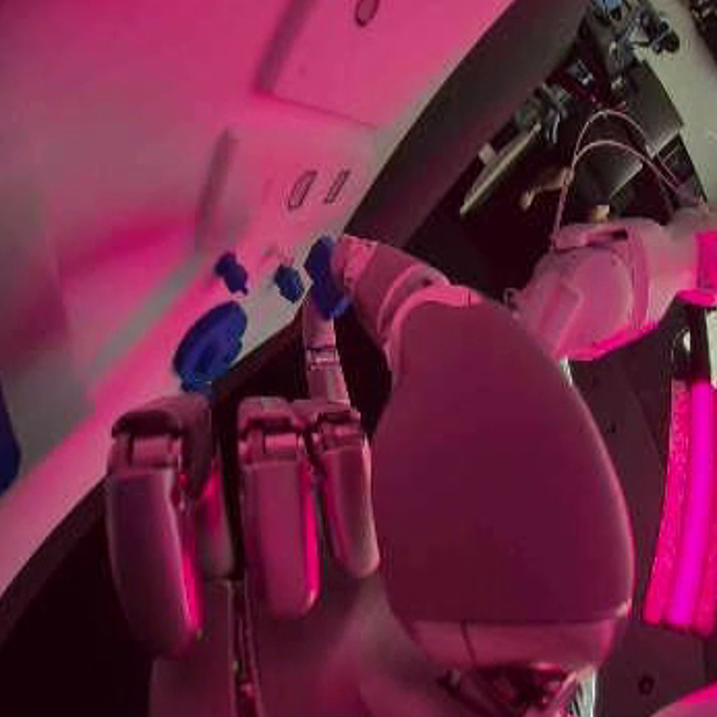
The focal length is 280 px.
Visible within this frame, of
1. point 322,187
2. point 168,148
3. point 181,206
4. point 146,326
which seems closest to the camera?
point 168,148

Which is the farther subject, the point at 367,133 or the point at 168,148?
the point at 367,133

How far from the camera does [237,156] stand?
3.79 inches

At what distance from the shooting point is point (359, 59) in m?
0.10

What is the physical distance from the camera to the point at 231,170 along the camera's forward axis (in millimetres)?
99

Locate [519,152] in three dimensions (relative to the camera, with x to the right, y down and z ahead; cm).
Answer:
(78.5, -84.6, 112.1)

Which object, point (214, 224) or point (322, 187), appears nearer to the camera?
point (214, 224)

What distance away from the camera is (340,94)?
0.11 m

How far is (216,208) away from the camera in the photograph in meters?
0.11

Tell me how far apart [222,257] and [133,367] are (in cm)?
7.4

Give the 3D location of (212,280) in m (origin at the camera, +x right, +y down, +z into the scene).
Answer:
(-0.089, -0.038, 0.156)

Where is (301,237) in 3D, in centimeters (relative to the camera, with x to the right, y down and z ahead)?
(-4.5, -7.6, 21.2)

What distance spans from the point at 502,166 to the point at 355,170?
1.42 meters

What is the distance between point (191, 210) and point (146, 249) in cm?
2.3

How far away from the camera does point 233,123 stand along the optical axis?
0.09 metres

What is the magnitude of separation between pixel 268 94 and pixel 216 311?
0.402 ft

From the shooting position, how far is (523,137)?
1.08 m

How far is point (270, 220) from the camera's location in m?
0.15

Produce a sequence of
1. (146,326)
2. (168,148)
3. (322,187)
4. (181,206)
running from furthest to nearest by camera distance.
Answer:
(322,187)
(146,326)
(181,206)
(168,148)

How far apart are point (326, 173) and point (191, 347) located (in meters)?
0.12

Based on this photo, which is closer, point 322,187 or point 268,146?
point 268,146

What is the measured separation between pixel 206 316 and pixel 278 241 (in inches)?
2.55

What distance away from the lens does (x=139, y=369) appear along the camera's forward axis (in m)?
0.14
